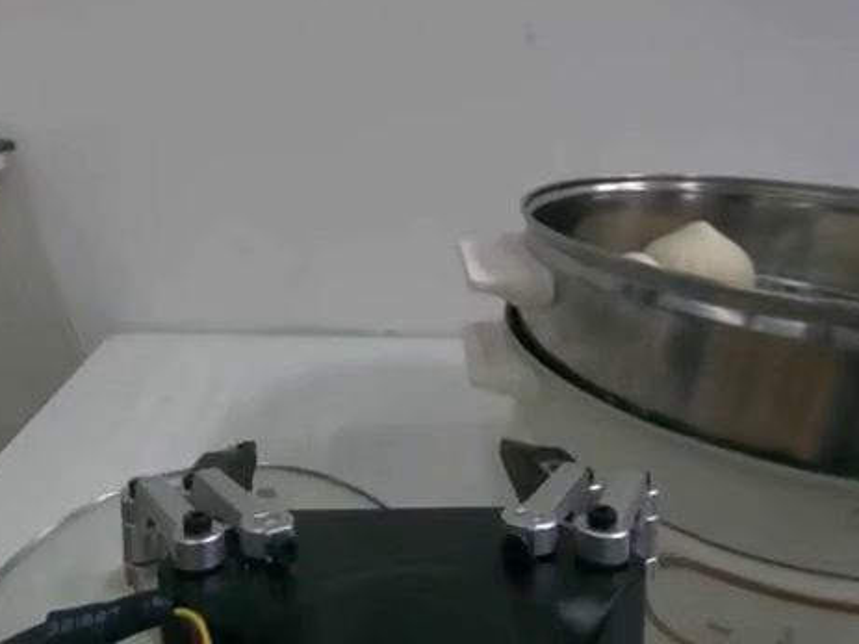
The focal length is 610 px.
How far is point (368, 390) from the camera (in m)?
0.602
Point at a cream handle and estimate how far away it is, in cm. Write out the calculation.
Location: (505, 273)
Edges: (464, 270), (548, 270)
Size in pixels = 548 - 464 = 84 px
Actual size: about 4.5 cm
Distance = focal length * actual size / size in pixels = 610 * 4.5 / 84 = 32.7 cm
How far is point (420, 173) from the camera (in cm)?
64.8
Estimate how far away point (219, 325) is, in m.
0.722
